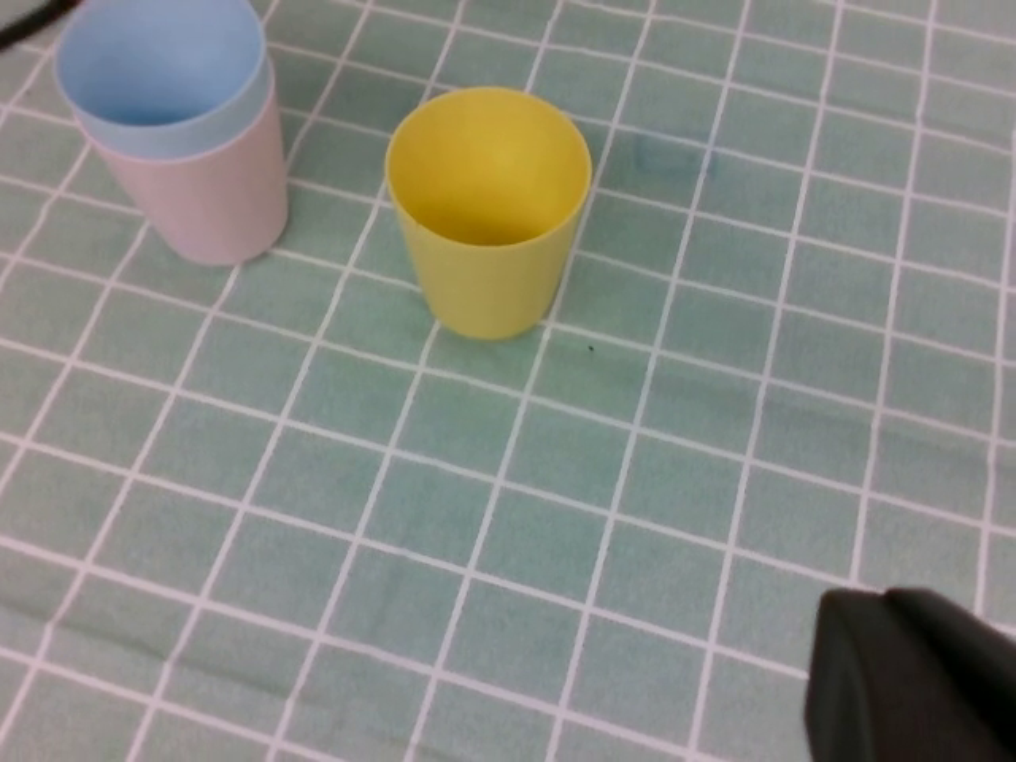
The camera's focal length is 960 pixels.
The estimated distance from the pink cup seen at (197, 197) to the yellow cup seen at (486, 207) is 123 millimetres.
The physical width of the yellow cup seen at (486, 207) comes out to 75 millimetres.
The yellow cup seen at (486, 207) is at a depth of 430 millimetres.
